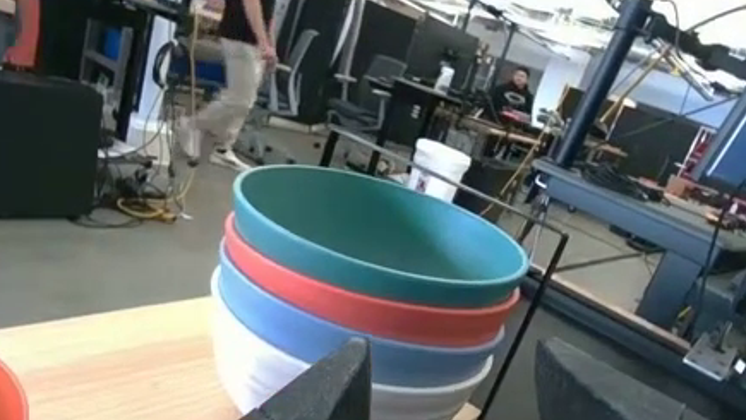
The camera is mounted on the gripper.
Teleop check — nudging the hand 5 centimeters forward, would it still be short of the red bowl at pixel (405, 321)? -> yes
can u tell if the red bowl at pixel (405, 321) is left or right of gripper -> left
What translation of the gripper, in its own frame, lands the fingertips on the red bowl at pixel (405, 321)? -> 1.0 centimeters to the left; 4.0 centimeters down; 10.1 centimeters forward
